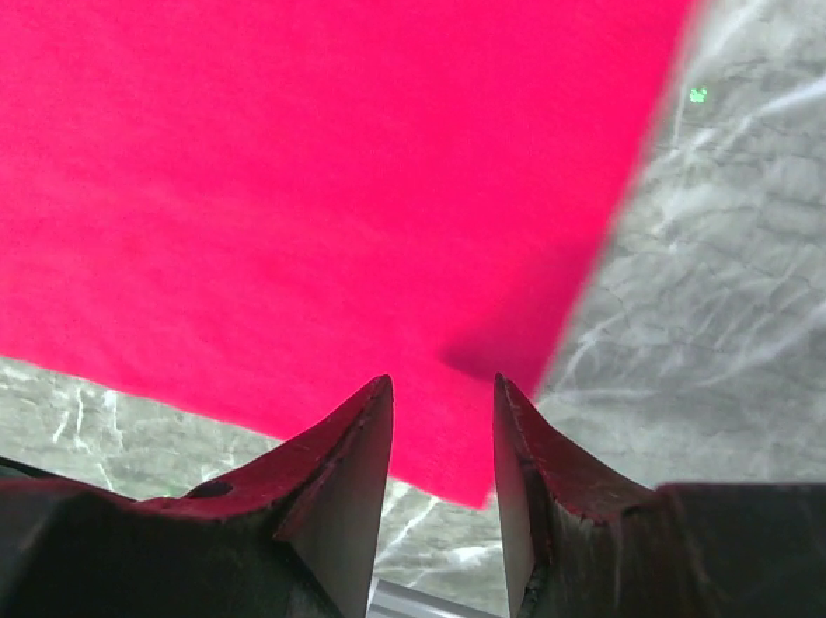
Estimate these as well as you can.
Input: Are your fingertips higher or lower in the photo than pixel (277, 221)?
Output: lower
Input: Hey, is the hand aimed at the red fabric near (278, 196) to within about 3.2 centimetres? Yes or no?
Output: no
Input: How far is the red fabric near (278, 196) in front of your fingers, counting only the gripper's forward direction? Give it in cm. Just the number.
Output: 3.8
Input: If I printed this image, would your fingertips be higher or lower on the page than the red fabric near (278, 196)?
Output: lower
